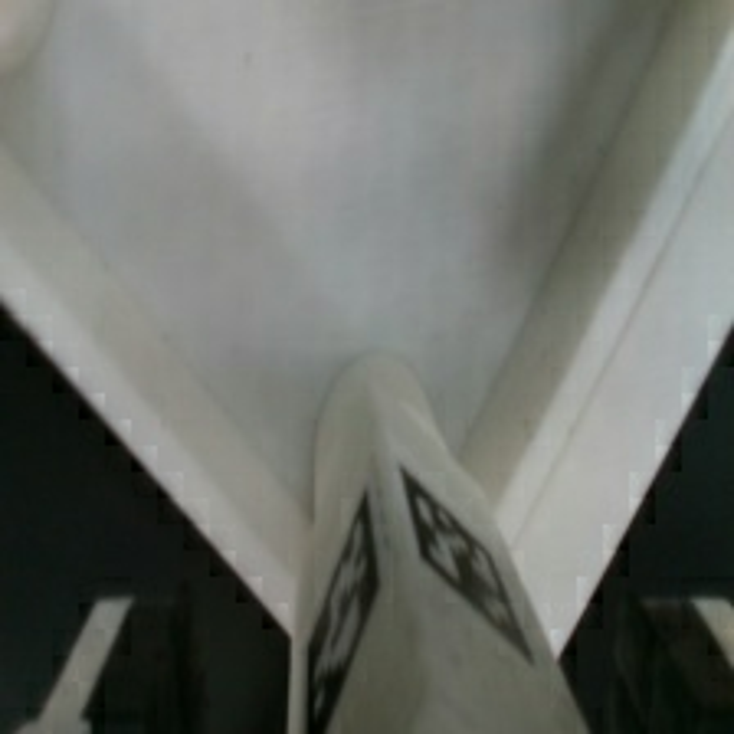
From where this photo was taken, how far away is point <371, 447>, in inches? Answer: I'd say 3.8 inches.
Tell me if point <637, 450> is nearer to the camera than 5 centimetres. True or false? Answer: false
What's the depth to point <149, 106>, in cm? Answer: I'd estimate 12.7 centimetres.
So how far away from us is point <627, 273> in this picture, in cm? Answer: That's 11.9 centimetres.
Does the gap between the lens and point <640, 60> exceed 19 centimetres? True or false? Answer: false
